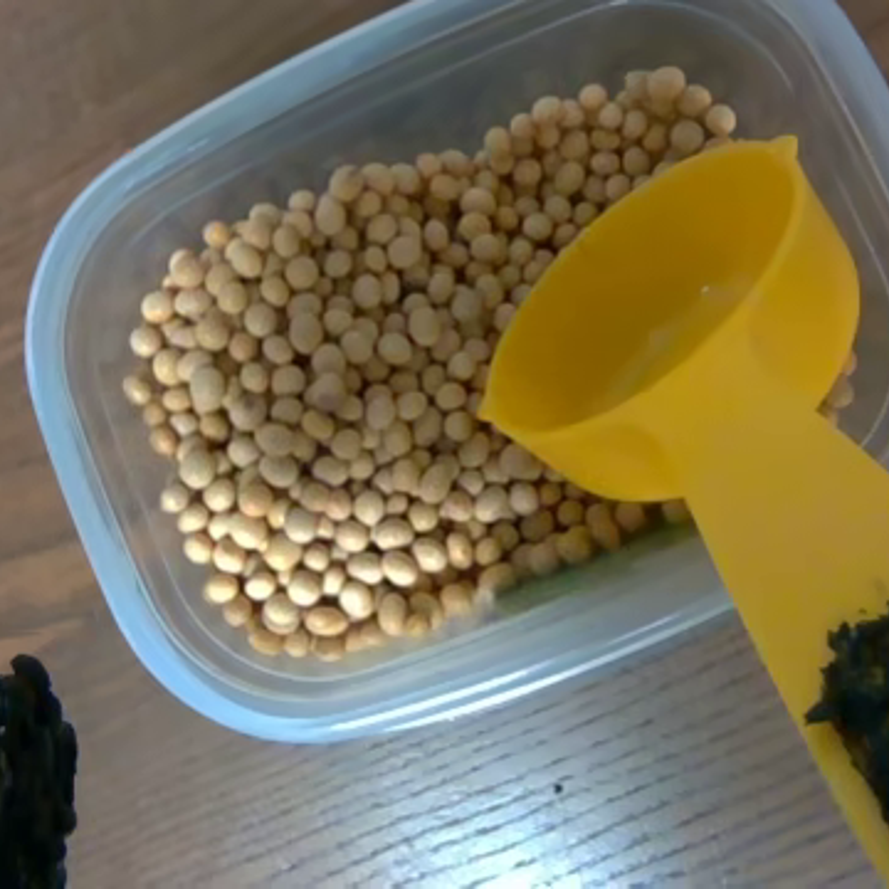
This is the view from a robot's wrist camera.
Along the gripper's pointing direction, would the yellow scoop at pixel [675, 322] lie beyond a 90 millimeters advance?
No.
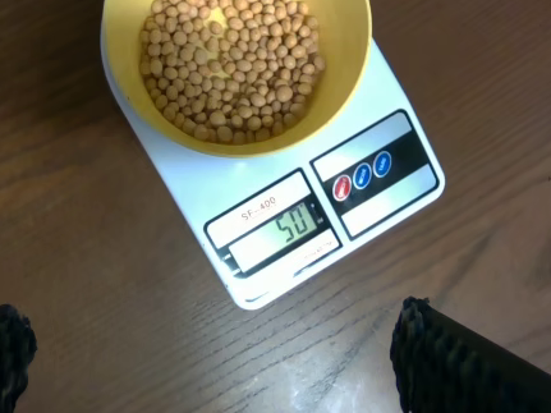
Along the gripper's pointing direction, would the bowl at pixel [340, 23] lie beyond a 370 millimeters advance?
No.
